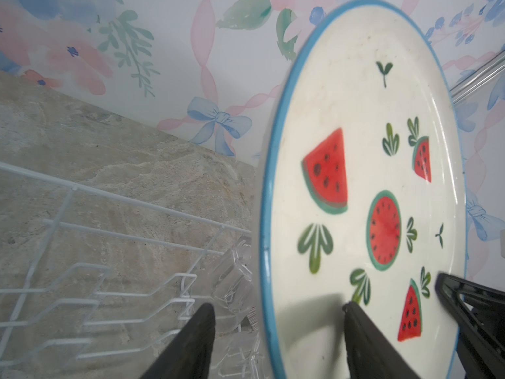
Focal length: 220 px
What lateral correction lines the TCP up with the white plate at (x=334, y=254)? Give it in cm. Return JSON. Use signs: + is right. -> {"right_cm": 2.4}
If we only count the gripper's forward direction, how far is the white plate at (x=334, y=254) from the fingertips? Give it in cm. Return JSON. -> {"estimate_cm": 1.0}
